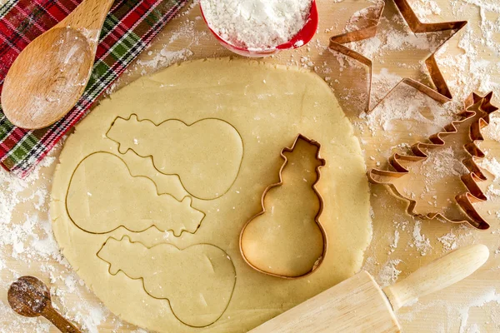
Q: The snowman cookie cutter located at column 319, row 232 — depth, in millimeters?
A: That's 550 mm.
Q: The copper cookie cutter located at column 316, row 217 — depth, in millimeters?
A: That's 544 mm.
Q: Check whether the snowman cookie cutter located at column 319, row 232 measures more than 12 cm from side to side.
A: No.
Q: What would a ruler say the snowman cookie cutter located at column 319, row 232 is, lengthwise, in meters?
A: It's about 0.116 m long.
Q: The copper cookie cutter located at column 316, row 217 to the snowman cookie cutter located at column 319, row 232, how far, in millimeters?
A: ~14 mm
